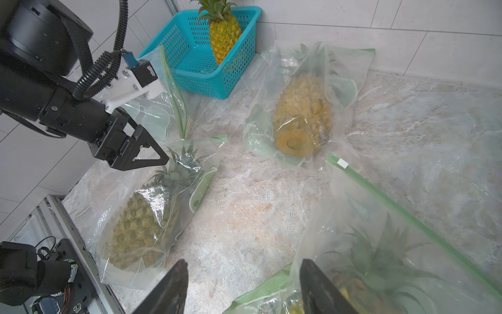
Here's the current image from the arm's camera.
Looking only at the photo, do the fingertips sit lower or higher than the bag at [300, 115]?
lower
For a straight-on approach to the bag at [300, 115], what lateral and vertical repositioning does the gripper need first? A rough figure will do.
right: 4 inches, then up: 1 inch
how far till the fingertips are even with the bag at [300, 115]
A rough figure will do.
9 inches
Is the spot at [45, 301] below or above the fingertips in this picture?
below
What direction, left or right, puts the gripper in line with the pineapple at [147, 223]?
left
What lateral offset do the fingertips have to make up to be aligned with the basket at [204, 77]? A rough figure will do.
left: 4 inches
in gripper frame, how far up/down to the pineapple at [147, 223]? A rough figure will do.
down: 5 inches
